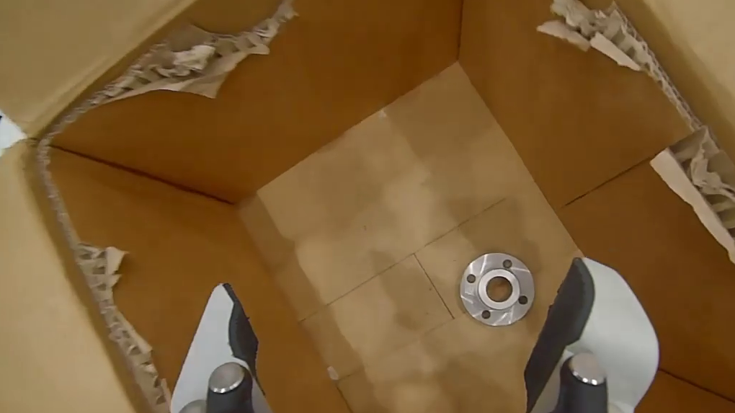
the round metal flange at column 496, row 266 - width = 5.5 centimeters
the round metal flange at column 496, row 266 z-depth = 26.9 centimeters
